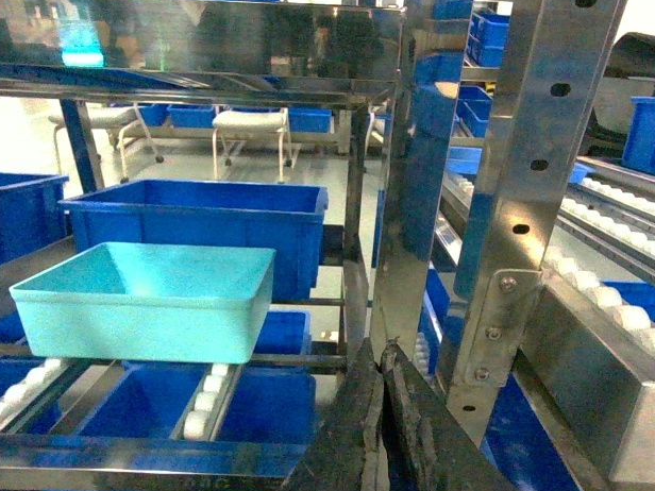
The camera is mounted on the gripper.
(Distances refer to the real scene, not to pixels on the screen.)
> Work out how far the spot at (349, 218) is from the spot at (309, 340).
About 37.3 centimetres, straight-line.
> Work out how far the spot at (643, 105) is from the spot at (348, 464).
About 125.9 centimetres, straight-line.
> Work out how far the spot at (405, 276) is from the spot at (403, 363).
About 22.9 centimetres, straight-line.
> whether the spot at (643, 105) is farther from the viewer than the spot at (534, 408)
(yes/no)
Yes
